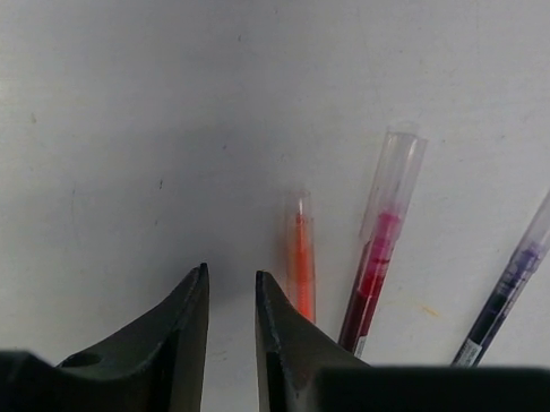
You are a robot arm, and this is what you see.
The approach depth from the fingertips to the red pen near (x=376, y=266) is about 2.0 cm.
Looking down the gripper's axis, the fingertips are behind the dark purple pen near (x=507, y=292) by 3.4 cm.
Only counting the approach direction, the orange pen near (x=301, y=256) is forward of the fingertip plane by 1.5 cm.
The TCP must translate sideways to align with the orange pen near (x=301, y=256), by 2.5 cm to the right.
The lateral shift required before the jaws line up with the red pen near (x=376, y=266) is 5.6 cm to the right.
